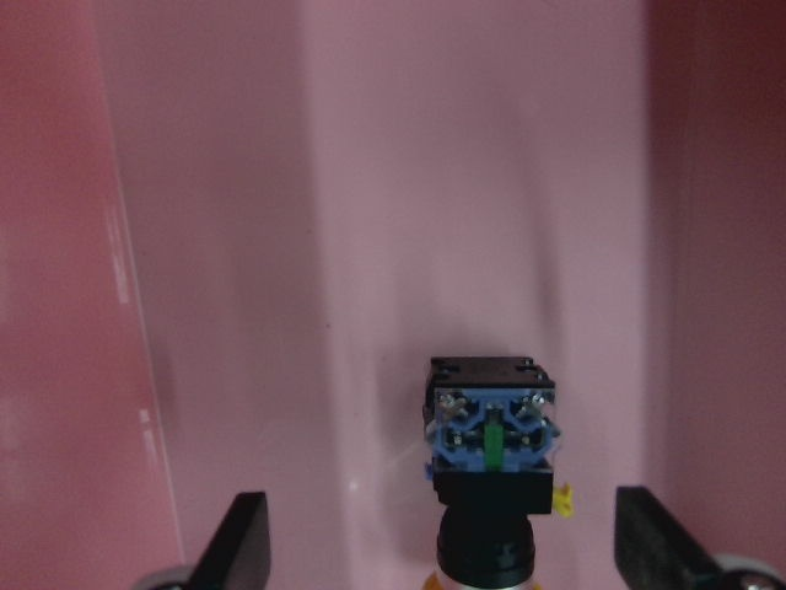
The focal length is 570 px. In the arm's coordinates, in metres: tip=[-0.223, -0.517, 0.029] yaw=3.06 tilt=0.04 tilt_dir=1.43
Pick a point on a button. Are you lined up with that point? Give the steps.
Button: at (490, 443)
Spot straight below the gripper: (438, 502)
Error right in the picture ≈ 0.014 m
Error up in the picture ≈ 0.018 m
Picture right, in the arm's axes = (cos(yaw), sin(yaw)) = (cos(3.06), sin(3.06)) = (-0.997, 0.082)
Picture up, in the arm's axes = (-sin(yaw), cos(yaw)) = (-0.082, -0.997)
Move = error right * picture right + error up * picture up = 0.014 * (-0.997, 0.082) + 0.018 * (-0.082, -0.997) = (-0.015, -0.017) m
Target = tip + move = (-0.223, -0.517) + (-0.015, -0.017) = (-0.238, -0.534) m
Length of the move = sqrt((-0.015)^2 + (-0.017)^2) = 0.023 m
Lined up (within 0.02 m)? 0.023 >= 0.02, so no
